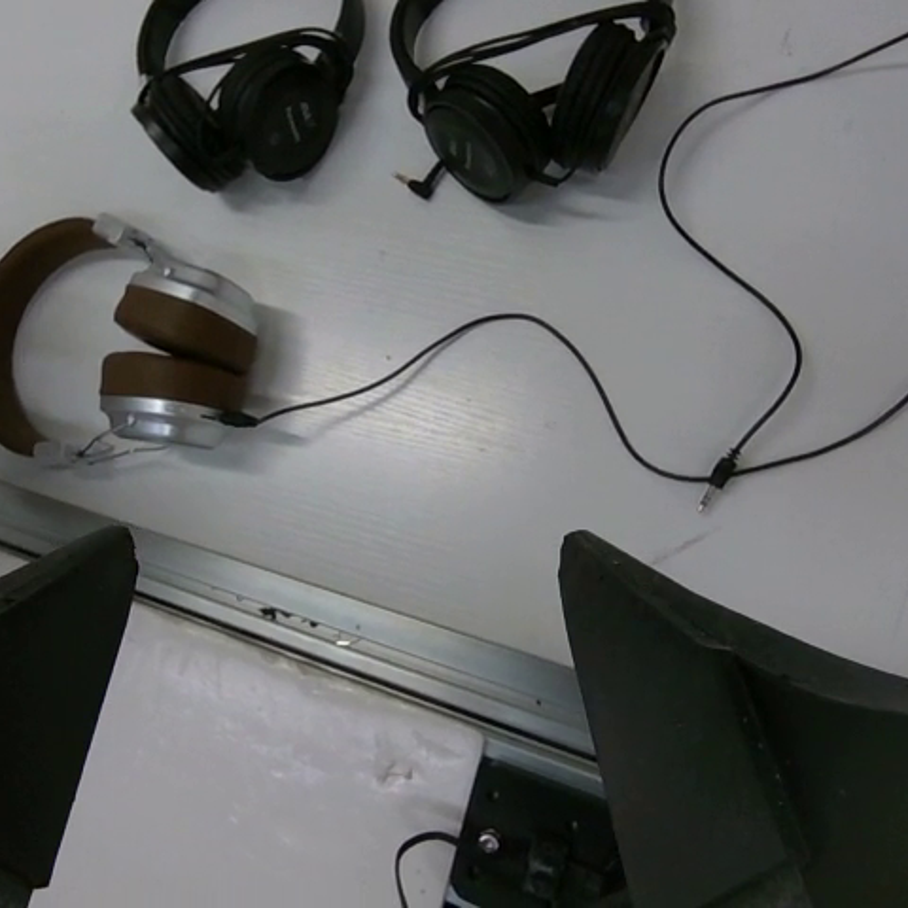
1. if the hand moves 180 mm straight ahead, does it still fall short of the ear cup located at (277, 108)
yep
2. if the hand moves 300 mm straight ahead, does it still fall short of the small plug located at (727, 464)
nope
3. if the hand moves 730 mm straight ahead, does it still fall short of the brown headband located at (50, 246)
nope
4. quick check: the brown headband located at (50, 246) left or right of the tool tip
Pretty sure it's left.
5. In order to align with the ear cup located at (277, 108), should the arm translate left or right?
Left, that's it.
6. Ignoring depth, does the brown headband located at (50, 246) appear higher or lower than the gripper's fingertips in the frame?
In the frame, the brown headband located at (50, 246) appears higher than the gripper's fingertips.
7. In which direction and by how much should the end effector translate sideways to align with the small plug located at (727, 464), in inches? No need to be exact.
7 in to the right or so.
